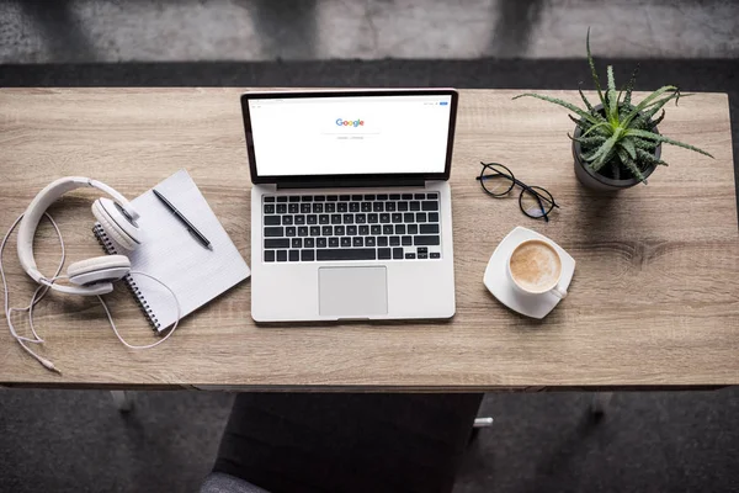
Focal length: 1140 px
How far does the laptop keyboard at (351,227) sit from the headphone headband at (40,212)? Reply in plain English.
Close to 1.6 ft.
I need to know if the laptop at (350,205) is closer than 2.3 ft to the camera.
no
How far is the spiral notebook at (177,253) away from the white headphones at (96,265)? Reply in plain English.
roughly 0.4 ft
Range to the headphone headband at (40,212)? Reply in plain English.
I'd estimate 5.7 ft.
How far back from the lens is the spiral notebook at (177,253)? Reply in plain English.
Maybe 5.7 ft.
